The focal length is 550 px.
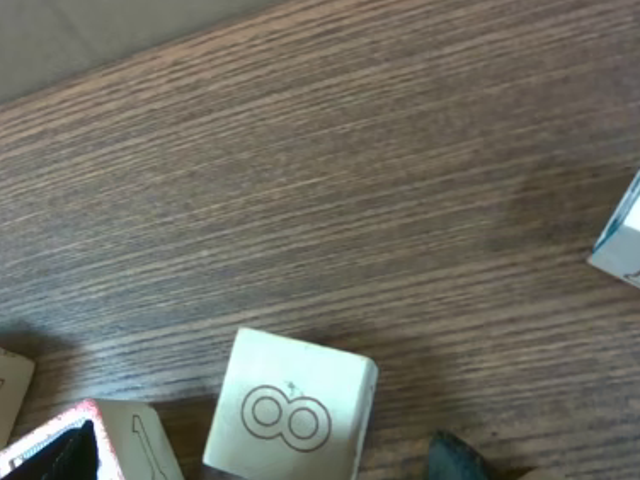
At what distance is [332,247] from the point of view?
0.159 metres

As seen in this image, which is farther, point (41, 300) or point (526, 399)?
point (41, 300)

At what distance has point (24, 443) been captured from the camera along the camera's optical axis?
0.405 ft

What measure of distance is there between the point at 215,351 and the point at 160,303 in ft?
0.077

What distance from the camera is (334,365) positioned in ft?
0.386

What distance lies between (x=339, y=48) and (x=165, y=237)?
0.082 m

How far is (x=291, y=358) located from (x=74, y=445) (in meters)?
0.051

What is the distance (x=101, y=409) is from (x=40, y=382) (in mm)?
49

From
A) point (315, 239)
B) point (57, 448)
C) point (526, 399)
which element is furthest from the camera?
point (315, 239)

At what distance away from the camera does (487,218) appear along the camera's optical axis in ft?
0.504

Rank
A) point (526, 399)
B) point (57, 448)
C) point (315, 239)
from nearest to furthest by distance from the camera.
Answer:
point (57, 448) < point (526, 399) < point (315, 239)

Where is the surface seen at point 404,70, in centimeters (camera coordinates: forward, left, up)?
(17.3, -2.5, 5.1)

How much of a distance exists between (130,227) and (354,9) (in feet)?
0.333

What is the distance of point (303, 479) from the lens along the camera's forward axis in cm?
11.1

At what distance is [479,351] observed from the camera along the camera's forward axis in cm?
14.3

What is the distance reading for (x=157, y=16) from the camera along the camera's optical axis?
7.05 inches

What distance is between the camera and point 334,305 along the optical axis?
0.153 meters

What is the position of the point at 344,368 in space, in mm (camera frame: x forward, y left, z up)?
(117, -5, -27)

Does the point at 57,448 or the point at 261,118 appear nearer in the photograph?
the point at 57,448

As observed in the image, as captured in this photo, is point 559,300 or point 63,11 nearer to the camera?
point 559,300

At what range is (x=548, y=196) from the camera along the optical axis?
15.3 centimetres

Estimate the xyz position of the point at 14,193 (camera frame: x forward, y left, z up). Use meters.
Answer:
(0.186, 0.109, 0.017)
